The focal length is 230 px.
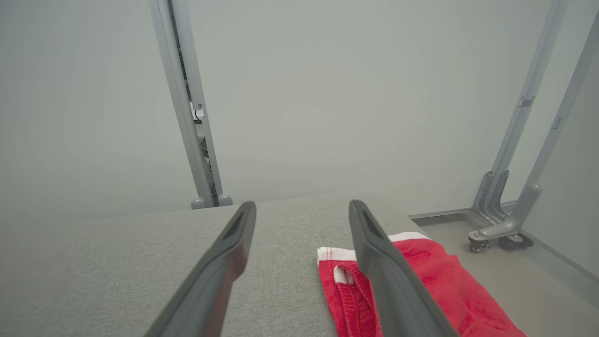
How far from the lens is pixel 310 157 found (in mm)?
684

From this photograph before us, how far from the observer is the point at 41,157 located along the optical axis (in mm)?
545

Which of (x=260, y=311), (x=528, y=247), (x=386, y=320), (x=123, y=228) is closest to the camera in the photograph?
(x=386, y=320)

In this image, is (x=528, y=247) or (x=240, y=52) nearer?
(x=240, y=52)

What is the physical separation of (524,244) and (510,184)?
220 millimetres

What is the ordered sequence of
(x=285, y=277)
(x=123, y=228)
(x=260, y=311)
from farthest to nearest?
(x=123, y=228), (x=285, y=277), (x=260, y=311)

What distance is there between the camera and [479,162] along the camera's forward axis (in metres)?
0.794

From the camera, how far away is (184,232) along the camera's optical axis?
13.23 inches

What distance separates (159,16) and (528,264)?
4.060ft

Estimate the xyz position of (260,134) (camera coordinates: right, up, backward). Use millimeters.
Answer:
(-105, 143, -630)

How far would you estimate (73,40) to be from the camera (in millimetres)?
460

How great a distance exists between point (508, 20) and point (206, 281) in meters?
0.920

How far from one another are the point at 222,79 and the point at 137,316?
51.3cm

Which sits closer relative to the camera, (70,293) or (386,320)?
(386,320)

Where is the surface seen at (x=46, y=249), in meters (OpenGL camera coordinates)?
(-0.350, -0.086, -0.304)

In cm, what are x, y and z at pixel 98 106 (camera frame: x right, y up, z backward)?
(-46.9, 18.8, -52.5)

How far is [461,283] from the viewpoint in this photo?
8.14 inches

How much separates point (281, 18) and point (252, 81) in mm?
150

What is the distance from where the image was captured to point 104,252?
11.60 inches

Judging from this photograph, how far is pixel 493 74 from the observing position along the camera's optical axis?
2.140 ft

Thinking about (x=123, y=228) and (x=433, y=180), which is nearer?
(x=123, y=228)

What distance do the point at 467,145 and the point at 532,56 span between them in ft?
0.989

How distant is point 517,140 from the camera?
2.491 feet
